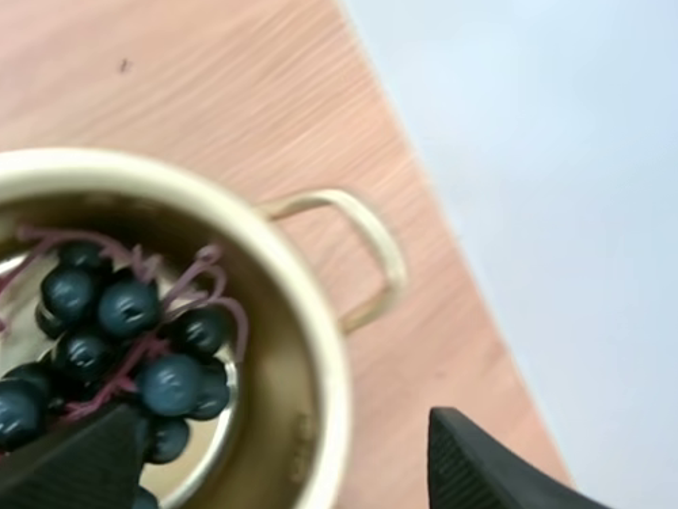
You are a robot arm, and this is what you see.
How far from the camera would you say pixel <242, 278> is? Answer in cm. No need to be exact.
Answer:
19
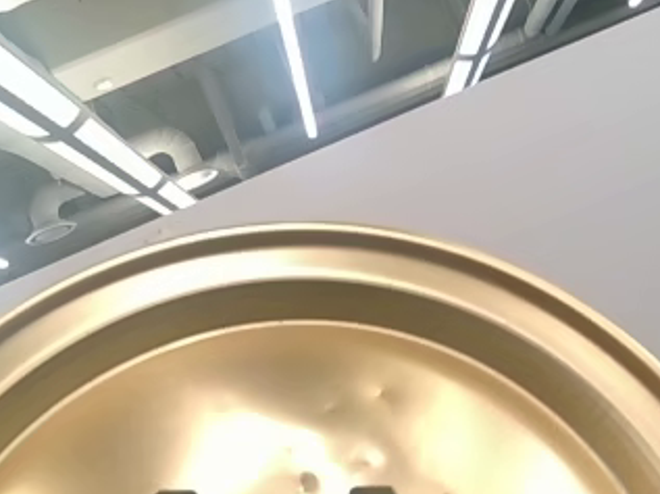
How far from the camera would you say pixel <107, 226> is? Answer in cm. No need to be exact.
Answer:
437
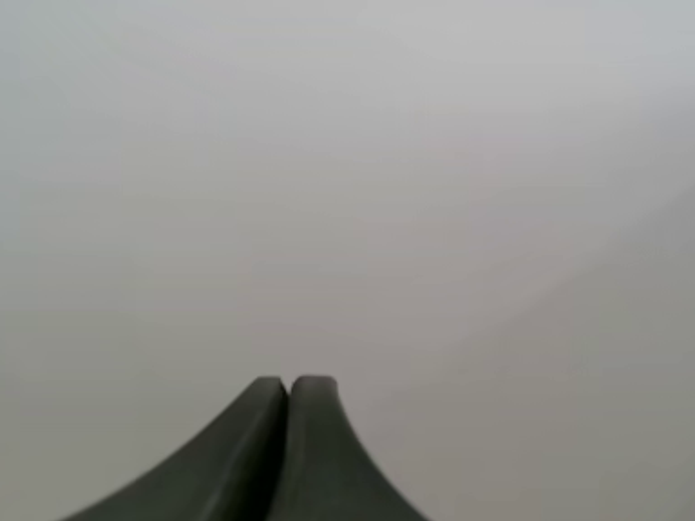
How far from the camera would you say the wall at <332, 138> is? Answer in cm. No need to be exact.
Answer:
59
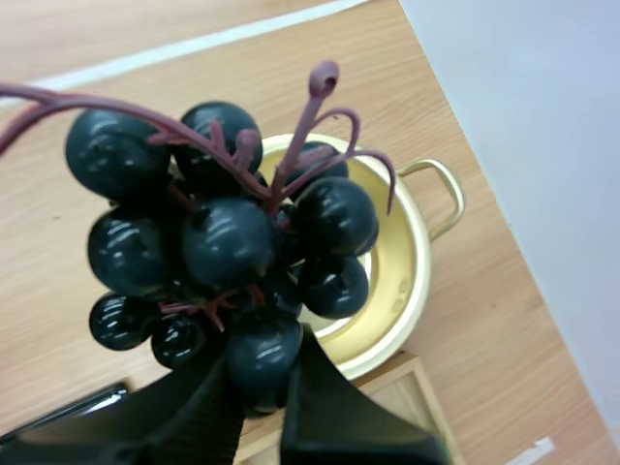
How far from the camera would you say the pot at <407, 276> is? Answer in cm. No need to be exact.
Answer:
26
